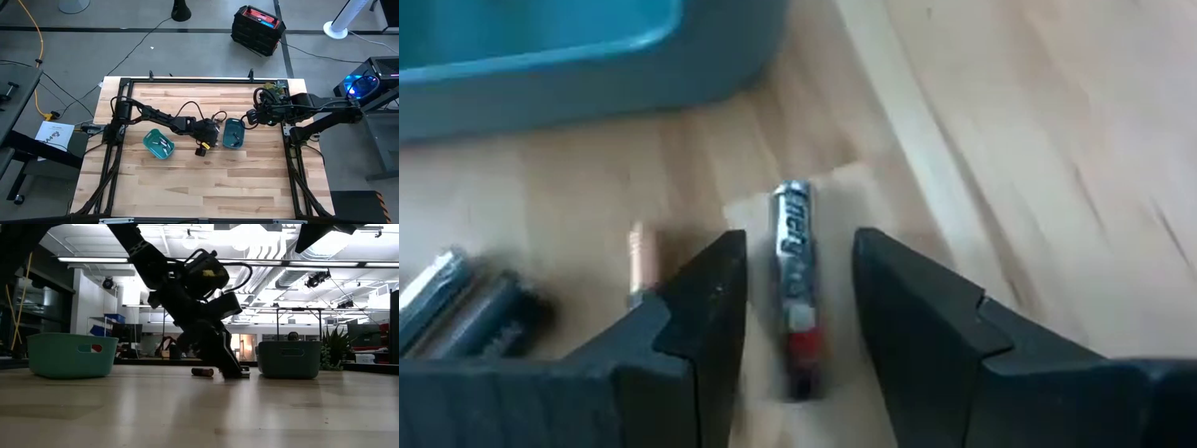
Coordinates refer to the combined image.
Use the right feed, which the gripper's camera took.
<question>how about the rectangular teal plastic bin @ (x=728, y=2), up or down from the gripper axis in the gripper cam?</question>
<answer>up</answer>
<question>Check whether the rectangular teal plastic bin @ (x=728, y=2) lies right of the TCP. Write 1 for yes and 0 for no.</question>
<answer>0</answer>
